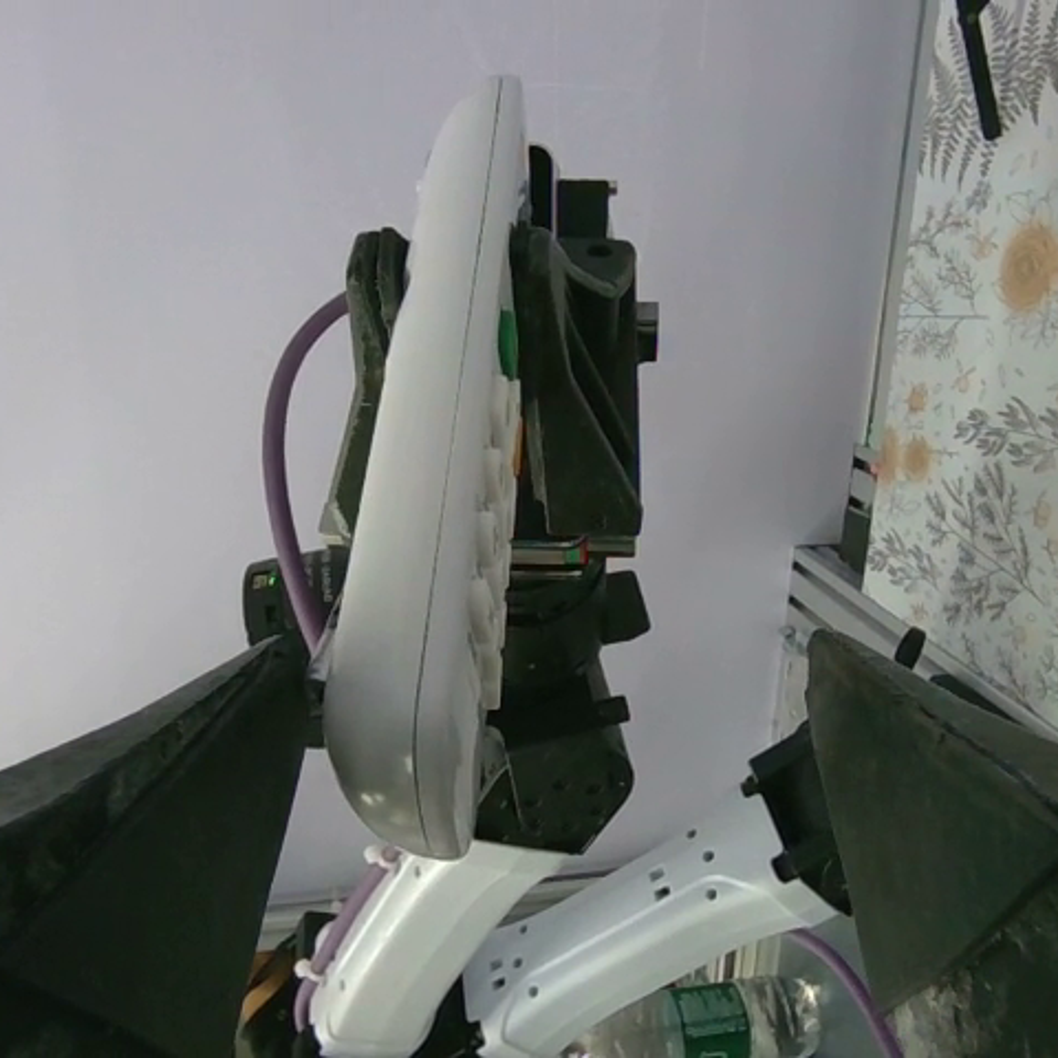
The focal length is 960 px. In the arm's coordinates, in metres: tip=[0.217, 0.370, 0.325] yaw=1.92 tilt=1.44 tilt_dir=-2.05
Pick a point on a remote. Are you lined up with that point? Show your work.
Remote: at (444, 486)
Spot straight below the gripper: right of the image
Gap right in the image ≈ 0.015 m (as if seen from straight overhead; perspective puts the point's pixel left of the landing spot)
Gap up in the image ≈ 0.027 m
Image right, in the arm's axes = (cos(yaw), sin(yaw)) = (cos(1.92), sin(1.92)) = (-0.342, 0.940)
Image up, in the arm's axes = (-sin(yaw), cos(yaw)) = (-0.940, -0.342)
Move = gap right × image right + gap up × image up = 0.015 × (-0.342, 0.940) + 0.027 × (-0.940, -0.342) = (-0.031, 0.005) m
Target = tip + move = (0.217, 0.370) + (-0.031, 0.005) = (0.186, 0.375) m
Distance to move = √((-0.031)² + 0.005²) = 0.031 m
Lined up (within 0.02 m)? 0.031 ≥ 0.02, so no
